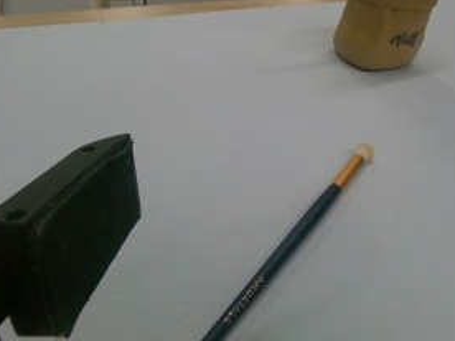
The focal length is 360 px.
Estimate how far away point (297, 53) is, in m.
0.351
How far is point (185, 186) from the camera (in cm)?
19.5
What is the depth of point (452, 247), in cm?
18.3
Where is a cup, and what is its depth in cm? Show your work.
Location: (381, 30)
Edge pixels: (346, 5), (424, 33)
Apparent size = √((424 - 346)² + (33 - 5)²) = 83 px
Actual size ≈ 7.6 cm
Depth = focal length × actual size / apparent size = 360 × 7.6 / 83 = 33.0 cm
